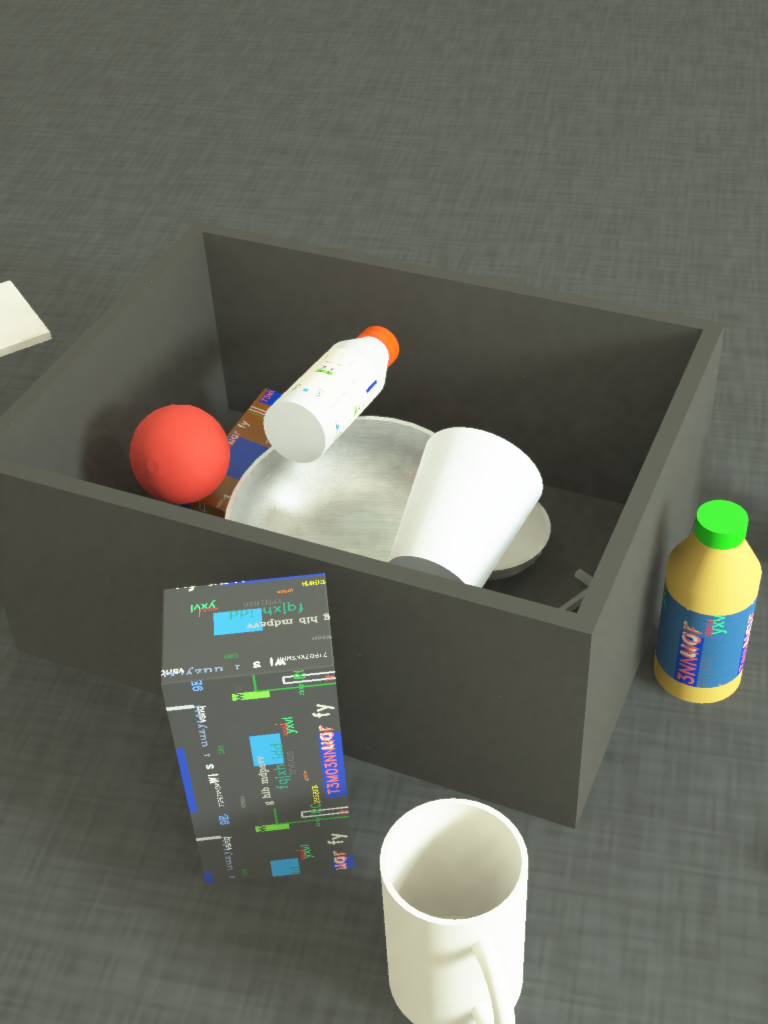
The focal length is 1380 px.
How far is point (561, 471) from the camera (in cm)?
103.6
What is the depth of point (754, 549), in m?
0.99
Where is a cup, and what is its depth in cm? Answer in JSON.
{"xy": [465, 505], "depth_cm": 79.4}
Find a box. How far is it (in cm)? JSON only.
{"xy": [257, 726], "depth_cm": 71.5}
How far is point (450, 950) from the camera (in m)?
0.67
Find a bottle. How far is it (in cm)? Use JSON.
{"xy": [707, 607], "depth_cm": 83.3}
